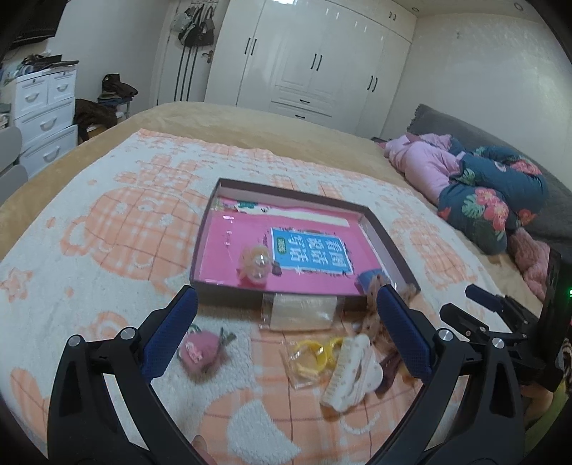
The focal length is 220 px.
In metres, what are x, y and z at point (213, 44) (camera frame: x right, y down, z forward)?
(-0.954, -2.429, 2.054)

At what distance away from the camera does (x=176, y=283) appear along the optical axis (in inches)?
8.79

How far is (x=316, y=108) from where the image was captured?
8.032 feet

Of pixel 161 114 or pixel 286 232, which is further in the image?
pixel 161 114

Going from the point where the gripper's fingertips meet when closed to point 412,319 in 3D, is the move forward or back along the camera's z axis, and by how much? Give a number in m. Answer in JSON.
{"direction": "back", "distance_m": 0.054}

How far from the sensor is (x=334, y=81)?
2.24 meters

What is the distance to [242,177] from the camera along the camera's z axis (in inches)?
18.55

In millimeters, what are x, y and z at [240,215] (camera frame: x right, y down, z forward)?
(-75, -21, 360)

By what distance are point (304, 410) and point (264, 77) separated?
9.100ft

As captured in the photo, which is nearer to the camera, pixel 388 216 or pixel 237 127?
pixel 388 216

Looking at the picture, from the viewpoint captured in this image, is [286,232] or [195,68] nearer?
[286,232]

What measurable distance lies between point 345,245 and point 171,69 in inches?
132.94

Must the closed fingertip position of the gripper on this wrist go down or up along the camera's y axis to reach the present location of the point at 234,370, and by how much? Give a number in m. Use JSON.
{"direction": "down", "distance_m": 0.093}

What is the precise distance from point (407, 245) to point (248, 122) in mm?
956

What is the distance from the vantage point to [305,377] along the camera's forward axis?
0.17 meters

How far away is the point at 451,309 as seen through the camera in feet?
0.47

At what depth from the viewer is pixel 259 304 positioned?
219 millimetres

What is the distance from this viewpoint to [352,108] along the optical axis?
2.48 metres

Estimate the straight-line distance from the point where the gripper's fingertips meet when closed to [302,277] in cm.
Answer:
16.0

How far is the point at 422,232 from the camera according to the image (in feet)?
1.66

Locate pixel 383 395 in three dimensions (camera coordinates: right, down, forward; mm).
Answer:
(101, 174, 164)

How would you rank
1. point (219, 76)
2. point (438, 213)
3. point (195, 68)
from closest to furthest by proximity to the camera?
point (438, 213) < point (219, 76) < point (195, 68)

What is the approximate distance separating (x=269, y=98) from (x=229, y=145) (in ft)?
6.91

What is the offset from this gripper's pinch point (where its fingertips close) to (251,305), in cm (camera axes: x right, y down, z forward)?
(-3.6, 4.7, 8.9)

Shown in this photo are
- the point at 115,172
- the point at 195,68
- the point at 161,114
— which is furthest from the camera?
the point at 195,68

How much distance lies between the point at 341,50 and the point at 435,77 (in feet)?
3.86

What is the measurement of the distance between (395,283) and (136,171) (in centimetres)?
54.0
